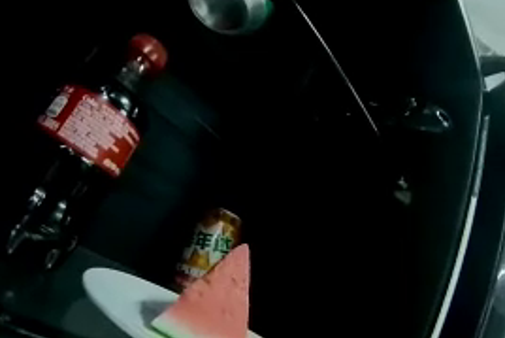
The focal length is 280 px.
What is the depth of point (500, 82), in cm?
23.0
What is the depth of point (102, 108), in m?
0.139
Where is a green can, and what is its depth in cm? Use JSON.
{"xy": [230, 2], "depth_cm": 16.0}
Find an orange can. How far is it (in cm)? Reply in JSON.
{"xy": [217, 231], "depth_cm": 33.3}
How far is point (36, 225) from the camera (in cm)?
13.1
